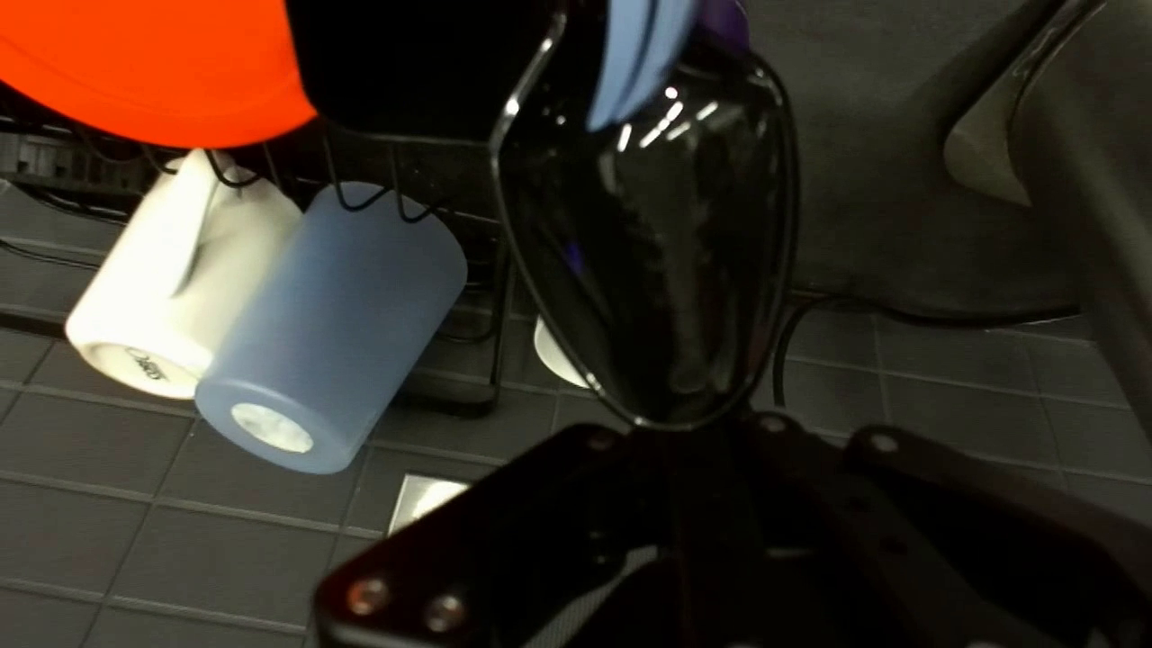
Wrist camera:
The black spoon or the cream mug: which one is farther away from the camera?
That's the cream mug.

What would the cream mug measure tip to tip in cm?
I make the cream mug about 10.6 centimeters.

How wide must the gripper open to fit around the cream mug in cm?
It measures about 6.6 centimeters.

